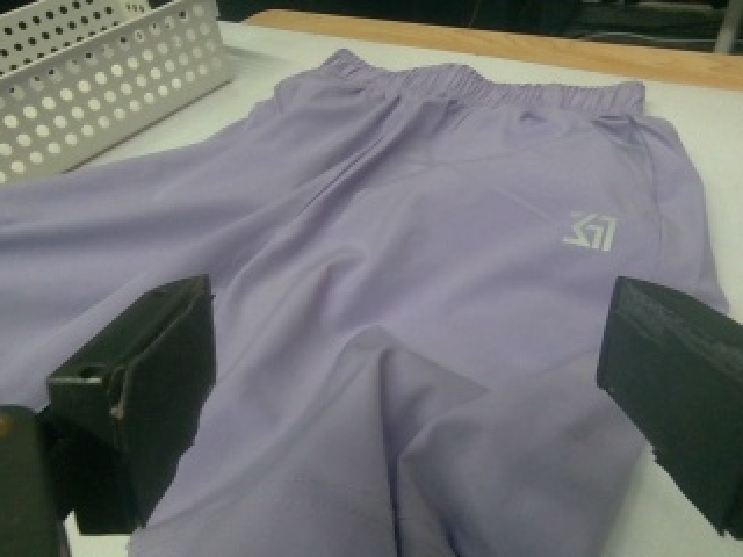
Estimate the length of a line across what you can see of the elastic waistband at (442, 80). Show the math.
Actual size ~ 24.6 cm
Edge pixels: (321, 68), (642, 102)
Size in pixels = sqrt((642 - 321)**2 + (102 - 68)**2) = 323 px
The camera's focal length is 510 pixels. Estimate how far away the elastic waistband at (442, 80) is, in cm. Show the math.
Depth = focal length * actual size / size in pixels = 510 * 24.6 / 323 = 38.8 cm
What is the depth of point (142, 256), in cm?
30.7
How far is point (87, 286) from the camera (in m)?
0.295
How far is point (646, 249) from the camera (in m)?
0.244
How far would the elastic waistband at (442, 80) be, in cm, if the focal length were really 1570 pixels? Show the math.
Depth = focal length * actual size / size in pixels = 1570 * 24.6 / 323 = 119.6 cm
